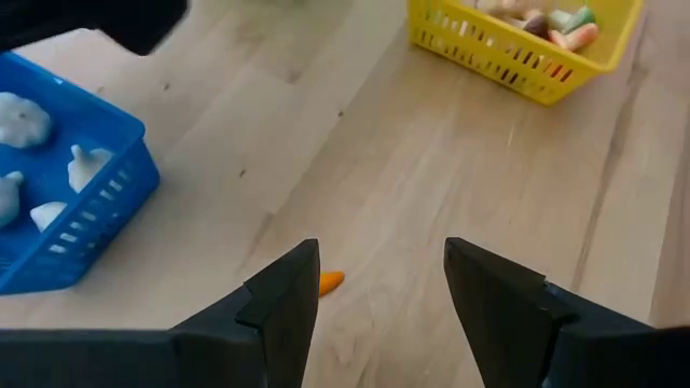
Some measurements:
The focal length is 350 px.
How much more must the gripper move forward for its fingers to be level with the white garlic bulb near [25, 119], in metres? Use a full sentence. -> Only counting the approach direction, the white garlic bulb near [25, 119] is forward of the fingertip plane by 0.136 metres.
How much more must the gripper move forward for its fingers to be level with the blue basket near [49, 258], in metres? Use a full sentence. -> Only counting the approach direction, the blue basket near [49, 258] is forward of the fingertip plane by 0.058 metres.
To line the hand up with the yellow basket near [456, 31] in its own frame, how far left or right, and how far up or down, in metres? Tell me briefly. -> Move 0.068 metres to the right and 0.082 metres up.
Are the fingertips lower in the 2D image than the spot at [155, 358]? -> No.
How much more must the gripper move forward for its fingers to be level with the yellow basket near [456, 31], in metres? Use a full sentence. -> Only counting the approach direction, the yellow basket near [456, 31] is forward of the fingertip plane by 0.181 metres.
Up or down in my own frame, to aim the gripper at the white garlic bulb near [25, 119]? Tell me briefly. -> You'd move up.
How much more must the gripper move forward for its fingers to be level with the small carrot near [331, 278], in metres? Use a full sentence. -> Only counting the approach direction, the small carrot near [331, 278] is forward of the fingertip plane by 0.087 metres.
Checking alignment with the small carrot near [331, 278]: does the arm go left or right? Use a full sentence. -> Compared with the jaws, the small carrot near [331, 278] is off to the left.
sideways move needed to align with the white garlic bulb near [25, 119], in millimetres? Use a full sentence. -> The arm's lateral step to align the jaws with the white garlic bulb near [25, 119] is 224 millimetres to the left.
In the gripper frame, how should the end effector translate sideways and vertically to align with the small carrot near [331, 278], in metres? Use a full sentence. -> Move the gripper 0.020 metres to the left and 0.064 metres down.
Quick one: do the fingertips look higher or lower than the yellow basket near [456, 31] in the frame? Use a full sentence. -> In the frame, the fingertips appear lower than the yellow basket near [456, 31].
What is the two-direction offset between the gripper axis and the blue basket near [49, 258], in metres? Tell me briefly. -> It's 0.163 metres to the left and 0.034 metres down.
